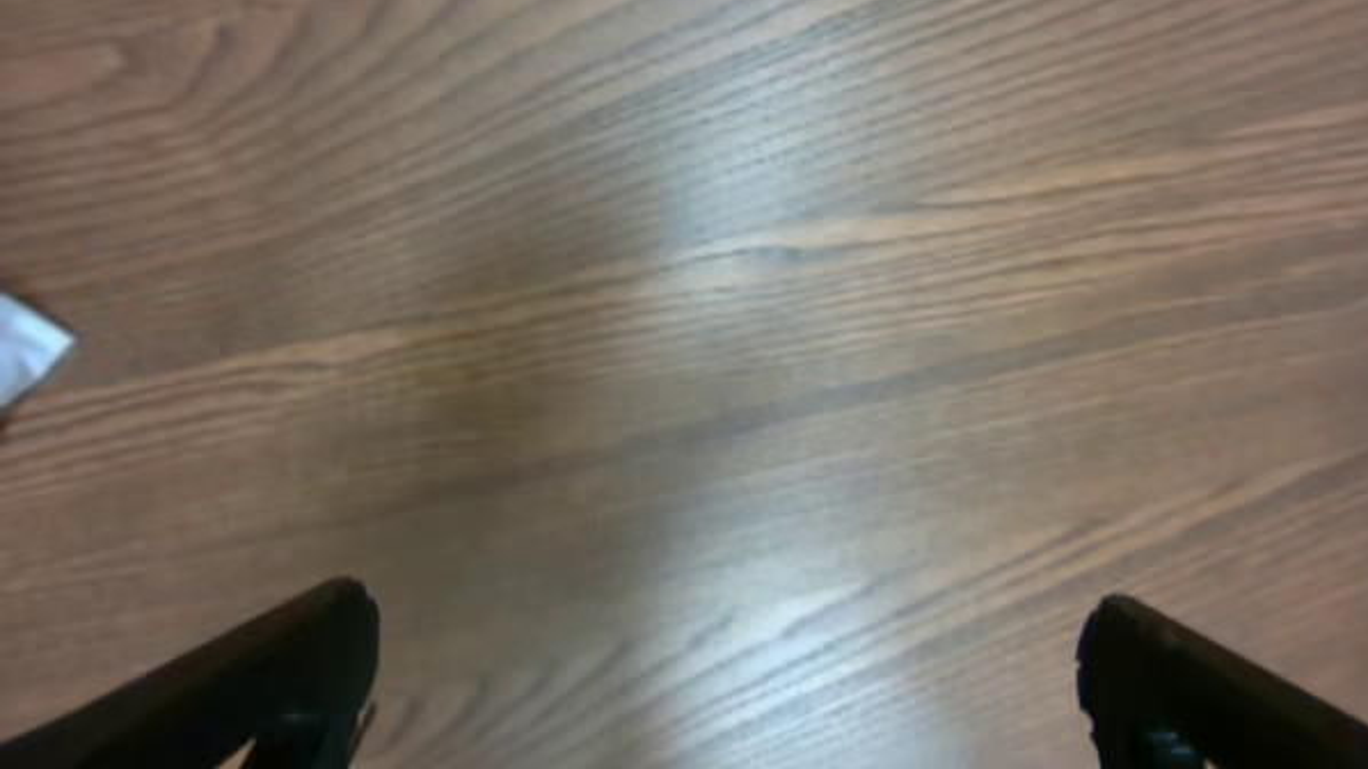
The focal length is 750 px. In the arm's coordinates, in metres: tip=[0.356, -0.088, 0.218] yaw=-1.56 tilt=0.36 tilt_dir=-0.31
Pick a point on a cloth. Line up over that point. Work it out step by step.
Cloth: at (37, 342)
Where the gripper would land: (670, 378)
Offset right in the image ≈ -0.239 m
Offset up in the image ≈ 0.017 m
Image right, in the arm's axes = (cos(yaw), sin(yaw)) = (cos(-1.56), sin(-1.56)) = (0.011, -1.000)
Image up, in the arm's axes = (-sin(yaw), cos(yaw)) = (1.000, 0.011)
Move = offset right · image right + offset up · image up = -0.239 · (0.011, -1.000) + 0.017 · (1.000, 0.011) = (0.014, 0.239) m
Goal = tip + move = (0.356, -0.088) + (0.014, 0.239) = (0.370, 0.151) m
Length of the move = √(0.014² + 0.239²) = 0.239 m
Lined up to begin with (within 0.02 m)? 0.239 ≥ 0.02, so no
